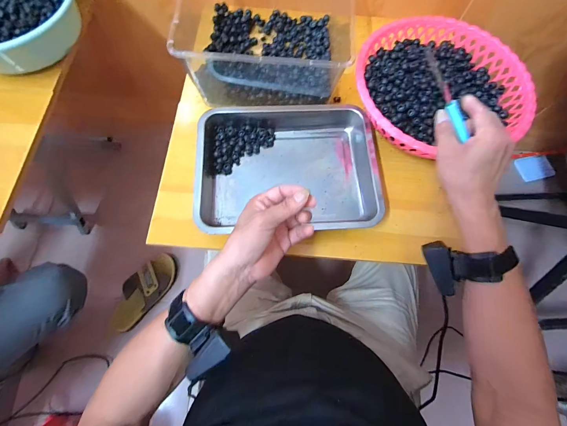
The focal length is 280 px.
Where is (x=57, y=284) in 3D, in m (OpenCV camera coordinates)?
(-0.486, 0.154, 0.606)

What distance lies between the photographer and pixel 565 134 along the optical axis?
108.9 centimetres

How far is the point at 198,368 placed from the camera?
12.69 inches

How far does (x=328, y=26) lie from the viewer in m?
0.63

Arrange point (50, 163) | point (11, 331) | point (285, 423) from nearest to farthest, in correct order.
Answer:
point (285, 423) → point (11, 331) → point (50, 163)

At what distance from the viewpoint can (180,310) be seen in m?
0.33

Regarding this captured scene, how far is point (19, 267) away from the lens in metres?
0.94

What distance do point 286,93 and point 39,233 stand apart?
3.376ft

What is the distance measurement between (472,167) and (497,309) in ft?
0.58

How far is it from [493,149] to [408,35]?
14.21 inches

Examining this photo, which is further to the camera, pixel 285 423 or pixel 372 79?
pixel 372 79

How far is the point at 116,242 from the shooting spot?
1.07m

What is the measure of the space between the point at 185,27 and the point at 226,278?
668mm

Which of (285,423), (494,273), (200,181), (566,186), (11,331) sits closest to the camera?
(494,273)

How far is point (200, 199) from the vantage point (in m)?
0.47

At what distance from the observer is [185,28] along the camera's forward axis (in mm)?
694

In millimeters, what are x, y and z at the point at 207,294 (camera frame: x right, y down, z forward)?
(-89, 95, 329)

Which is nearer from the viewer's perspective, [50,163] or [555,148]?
[50,163]

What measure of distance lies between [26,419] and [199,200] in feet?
2.85

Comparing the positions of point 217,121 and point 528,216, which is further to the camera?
point 528,216

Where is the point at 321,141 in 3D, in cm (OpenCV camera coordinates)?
(7.6, -14.2, 55.7)

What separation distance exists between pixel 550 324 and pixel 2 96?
5.818ft

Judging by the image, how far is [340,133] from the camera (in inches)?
22.03
